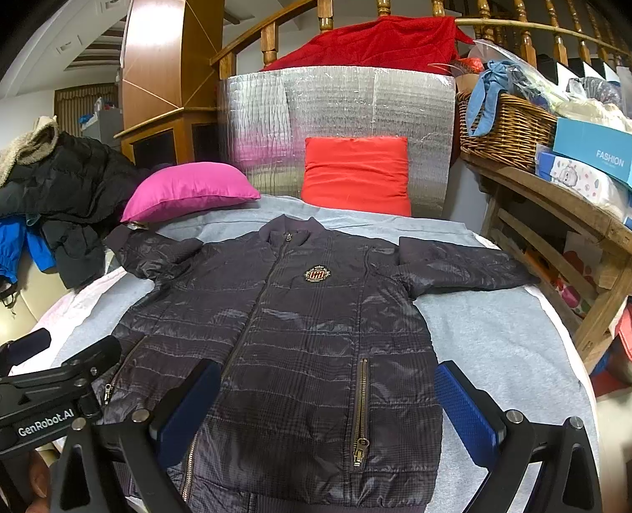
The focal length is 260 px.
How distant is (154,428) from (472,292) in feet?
1.703

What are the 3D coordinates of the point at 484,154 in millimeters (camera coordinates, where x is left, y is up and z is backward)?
(-507, 330, -623)

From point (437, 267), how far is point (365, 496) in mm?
365

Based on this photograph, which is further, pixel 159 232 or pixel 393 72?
pixel 393 72

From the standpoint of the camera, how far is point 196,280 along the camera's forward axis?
0.489 m

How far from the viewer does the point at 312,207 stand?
81.3 cm

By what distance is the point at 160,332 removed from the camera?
35.3cm

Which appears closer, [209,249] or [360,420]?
[360,420]

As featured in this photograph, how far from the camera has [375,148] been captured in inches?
36.19

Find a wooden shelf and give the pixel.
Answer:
[571,225]

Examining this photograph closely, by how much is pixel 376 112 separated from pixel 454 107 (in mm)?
321

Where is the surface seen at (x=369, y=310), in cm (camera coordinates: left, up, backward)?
(-8.0, -8.0, -37.1)

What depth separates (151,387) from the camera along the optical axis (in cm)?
24.4

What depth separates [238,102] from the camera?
3.167 feet

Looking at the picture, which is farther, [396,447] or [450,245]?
[450,245]

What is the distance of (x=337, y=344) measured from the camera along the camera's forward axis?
325 mm

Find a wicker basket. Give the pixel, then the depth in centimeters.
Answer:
(504, 125), 50.3 centimeters

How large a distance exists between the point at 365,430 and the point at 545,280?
87.8cm

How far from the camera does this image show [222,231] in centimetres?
68.5
